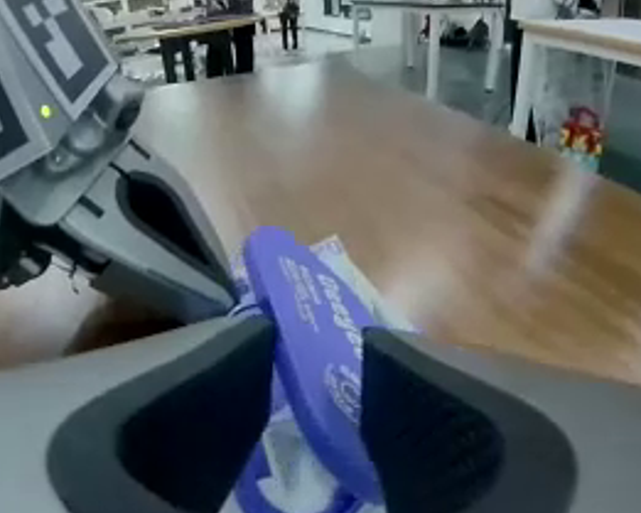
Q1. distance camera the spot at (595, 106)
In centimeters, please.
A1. 162.3

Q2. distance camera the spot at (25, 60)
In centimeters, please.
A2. 10.8

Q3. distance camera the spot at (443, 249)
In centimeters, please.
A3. 27.7

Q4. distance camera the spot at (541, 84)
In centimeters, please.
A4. 138.2

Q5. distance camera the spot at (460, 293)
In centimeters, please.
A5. 24.4

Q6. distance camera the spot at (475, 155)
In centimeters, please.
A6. 38.3

